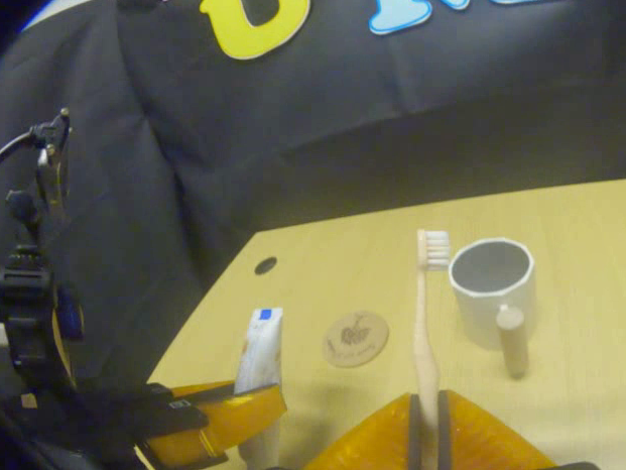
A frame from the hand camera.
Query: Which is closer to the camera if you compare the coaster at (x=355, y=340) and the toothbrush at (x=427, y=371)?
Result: the toothbrush
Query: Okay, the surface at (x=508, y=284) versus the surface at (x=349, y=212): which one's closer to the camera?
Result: the surface at (x=508, y=284)
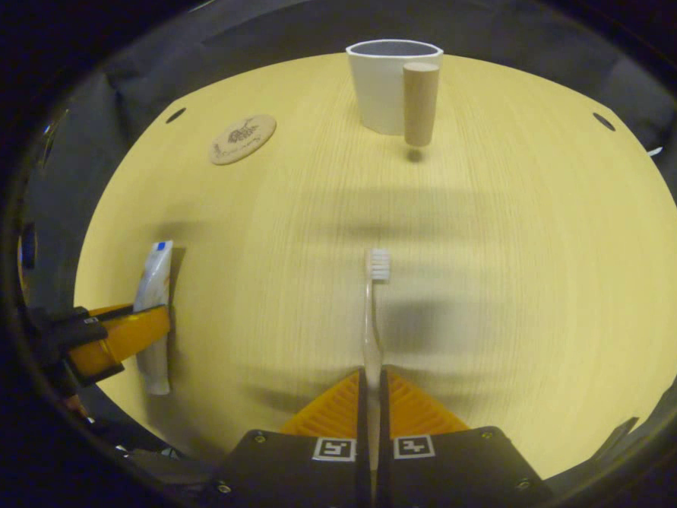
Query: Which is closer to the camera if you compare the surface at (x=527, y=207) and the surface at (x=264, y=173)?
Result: the surface at (x=527, y=207)
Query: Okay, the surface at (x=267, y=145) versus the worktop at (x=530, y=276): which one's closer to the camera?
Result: the worktop at (x=530, y=276)
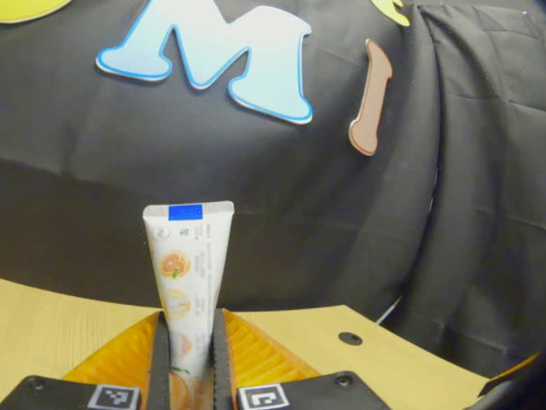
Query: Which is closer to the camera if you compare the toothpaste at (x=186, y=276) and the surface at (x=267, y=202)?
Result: the toothpaste at (x=186, y=276)
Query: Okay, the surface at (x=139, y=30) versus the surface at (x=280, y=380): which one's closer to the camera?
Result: the surface at (x=280, y=380)
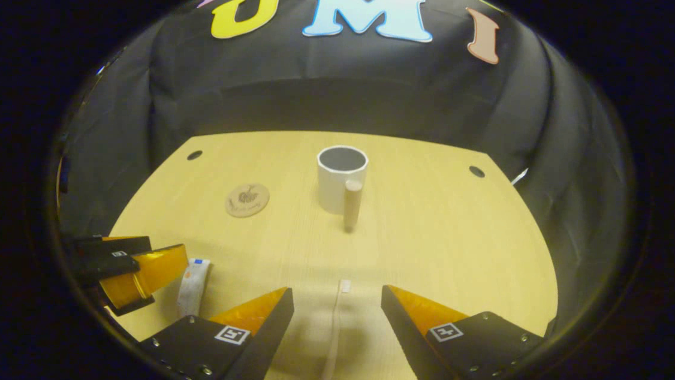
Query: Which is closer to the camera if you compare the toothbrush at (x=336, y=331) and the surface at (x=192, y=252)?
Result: the toothbrush at (x=336, y=331)
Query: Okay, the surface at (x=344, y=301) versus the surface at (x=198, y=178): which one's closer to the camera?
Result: the surface at (x=344, y=301)
